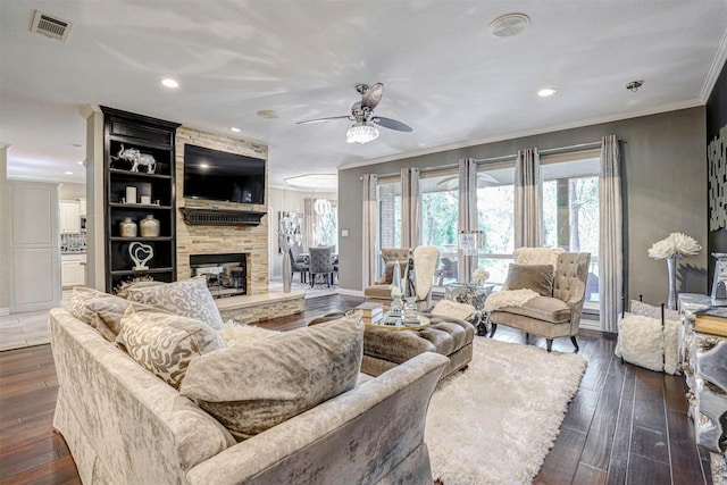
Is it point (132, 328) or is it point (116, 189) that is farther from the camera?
point (116, 189)

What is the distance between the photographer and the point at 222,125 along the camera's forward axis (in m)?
4.62

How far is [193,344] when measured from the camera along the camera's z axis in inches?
43.0

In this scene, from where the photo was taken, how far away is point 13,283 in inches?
206

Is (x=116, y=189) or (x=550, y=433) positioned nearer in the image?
(x=550, y=433)

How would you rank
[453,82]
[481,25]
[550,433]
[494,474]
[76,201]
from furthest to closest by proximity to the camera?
[76,201] > [453,82] > [481,25] > [550,433] > [494,474]

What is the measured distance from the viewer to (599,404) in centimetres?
239

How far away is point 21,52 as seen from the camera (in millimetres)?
2734

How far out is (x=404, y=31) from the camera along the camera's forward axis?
8.17 ft

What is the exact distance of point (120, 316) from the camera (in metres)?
1.51

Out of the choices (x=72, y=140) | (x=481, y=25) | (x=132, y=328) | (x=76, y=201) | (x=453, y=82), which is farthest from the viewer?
(x=76, y=201)

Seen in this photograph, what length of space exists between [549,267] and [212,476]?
12.9ft

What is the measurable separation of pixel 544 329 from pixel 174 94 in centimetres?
441

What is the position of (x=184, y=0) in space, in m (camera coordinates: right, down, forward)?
(-1.12, -1.51, 2.15)

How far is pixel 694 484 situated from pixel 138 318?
2.57 meters

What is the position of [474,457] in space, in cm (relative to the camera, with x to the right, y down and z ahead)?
(56, 109, 175)

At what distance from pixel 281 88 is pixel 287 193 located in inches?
261

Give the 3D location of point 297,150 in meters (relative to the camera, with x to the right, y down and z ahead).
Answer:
(-1.13, -1.57, 5.87)

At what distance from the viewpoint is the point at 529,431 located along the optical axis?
6.57ft

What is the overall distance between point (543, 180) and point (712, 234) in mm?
1911

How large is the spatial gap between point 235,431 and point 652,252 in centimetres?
452

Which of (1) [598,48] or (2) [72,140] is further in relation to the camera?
(2) [72,140]

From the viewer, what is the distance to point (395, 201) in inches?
263
